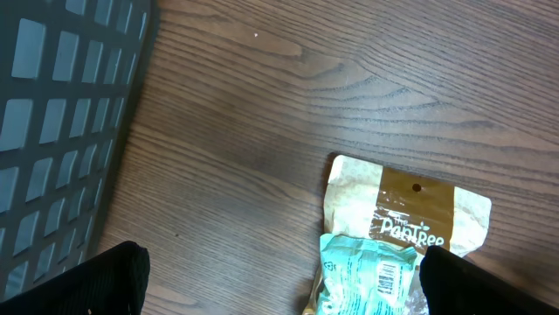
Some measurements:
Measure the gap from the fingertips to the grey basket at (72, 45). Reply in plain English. I estimate 15.4 centimetres.
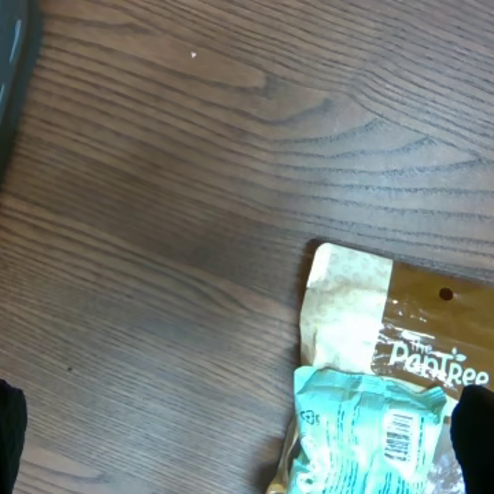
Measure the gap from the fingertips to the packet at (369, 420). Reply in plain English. I estimate 16.9 centimetres.
